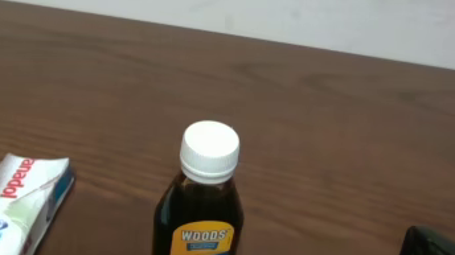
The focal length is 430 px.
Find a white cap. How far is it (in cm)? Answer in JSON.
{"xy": [210, 138], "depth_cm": 22.1}
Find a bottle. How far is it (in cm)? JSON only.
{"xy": [199, 218], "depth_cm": 23.2}
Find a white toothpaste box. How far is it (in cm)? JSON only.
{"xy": [11, 212], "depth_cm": 26.9}
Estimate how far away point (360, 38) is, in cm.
58.0
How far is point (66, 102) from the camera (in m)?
0.433
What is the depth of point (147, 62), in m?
0.520
